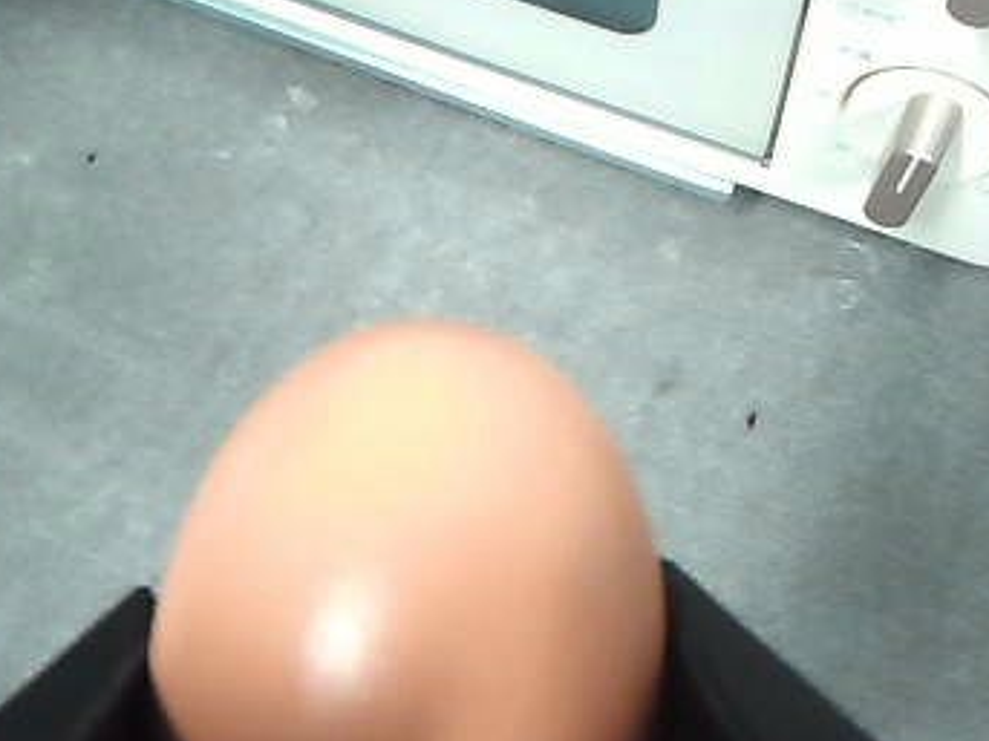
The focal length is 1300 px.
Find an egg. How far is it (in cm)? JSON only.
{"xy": [410, 627], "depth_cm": 8.7}
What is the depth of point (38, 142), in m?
0.417
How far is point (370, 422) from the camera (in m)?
0.097
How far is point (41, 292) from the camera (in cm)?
39.2
